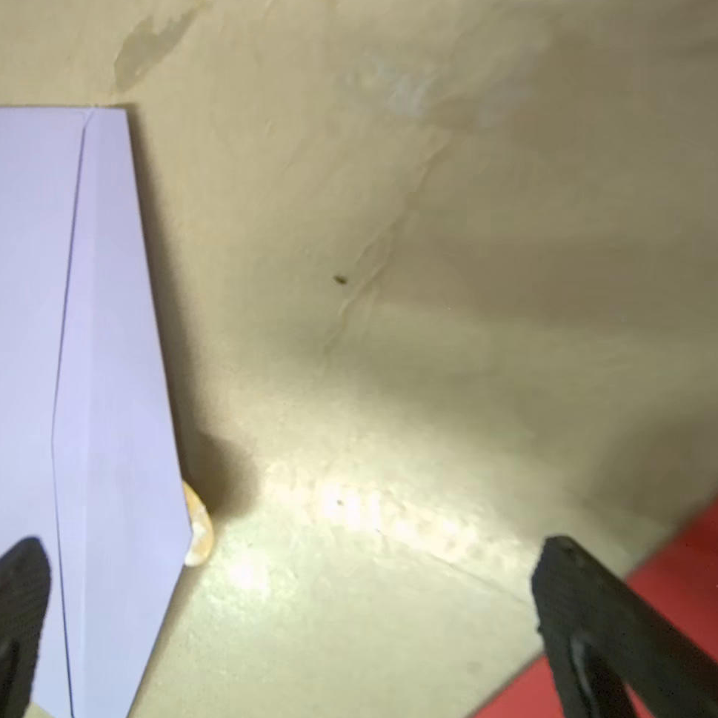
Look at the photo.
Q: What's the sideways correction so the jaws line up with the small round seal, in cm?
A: It comes to 3.1 cm to the left.
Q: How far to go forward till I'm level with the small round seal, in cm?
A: 4.8 cm or so.
